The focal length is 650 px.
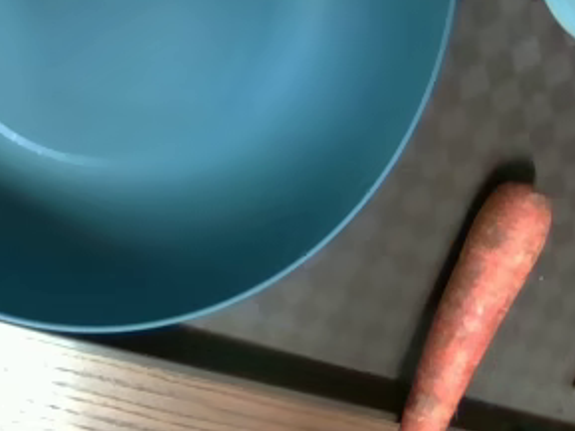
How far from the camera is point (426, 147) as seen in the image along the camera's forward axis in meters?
0.28

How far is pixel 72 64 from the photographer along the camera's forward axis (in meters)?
0.21

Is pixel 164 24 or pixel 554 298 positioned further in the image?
pixel 554 298

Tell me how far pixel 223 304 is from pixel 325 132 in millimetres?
71

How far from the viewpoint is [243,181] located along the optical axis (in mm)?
236

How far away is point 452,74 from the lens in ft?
0.90

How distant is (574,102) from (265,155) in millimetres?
145

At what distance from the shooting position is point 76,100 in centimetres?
21.6

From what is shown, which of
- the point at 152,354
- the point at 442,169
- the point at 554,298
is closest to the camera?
the point at 152,354

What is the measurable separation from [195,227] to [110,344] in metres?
0.07

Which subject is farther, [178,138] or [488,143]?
[488,143]

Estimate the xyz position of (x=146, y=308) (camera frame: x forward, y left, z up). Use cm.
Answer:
(20.6, 4.6, -3.0)

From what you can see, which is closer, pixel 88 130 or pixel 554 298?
pixel 88 130

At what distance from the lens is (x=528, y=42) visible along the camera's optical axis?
0.28 metres

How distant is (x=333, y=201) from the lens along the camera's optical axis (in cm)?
22.7

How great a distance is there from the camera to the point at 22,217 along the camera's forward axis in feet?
0.69

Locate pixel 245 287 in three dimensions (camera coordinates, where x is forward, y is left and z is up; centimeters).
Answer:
(21.6, 1.5, -2.4)

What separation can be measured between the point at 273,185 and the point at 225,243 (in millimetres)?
27

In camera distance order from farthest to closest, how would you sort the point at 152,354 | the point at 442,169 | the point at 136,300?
the point at 442,169
the point at 152,354
the point at 136,300

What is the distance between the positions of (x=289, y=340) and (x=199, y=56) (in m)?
0.13

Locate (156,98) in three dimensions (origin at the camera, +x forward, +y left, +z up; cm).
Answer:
(22.7, 4.7, 4.2)

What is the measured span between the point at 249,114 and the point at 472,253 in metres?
0.12

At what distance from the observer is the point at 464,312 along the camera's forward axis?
0.28 metres
